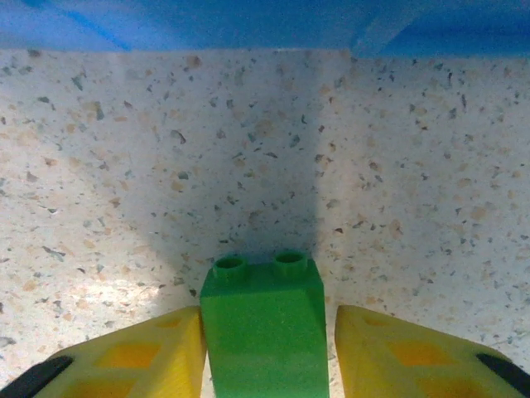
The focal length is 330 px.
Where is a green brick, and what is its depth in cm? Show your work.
Position in the image: (263, 318)
Edge pixels: (205, 331), (324, 323)
Size in pixels = √((324 − 205)² + (331 − 323)²) = 119 px
True size ≈ 3.0 cm
Depth = focal length × true size / size in pixels = 330 × 3.0 / 119 = 8.3 cm
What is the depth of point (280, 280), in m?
0.084
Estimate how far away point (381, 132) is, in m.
0.087
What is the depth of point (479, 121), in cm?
8.6
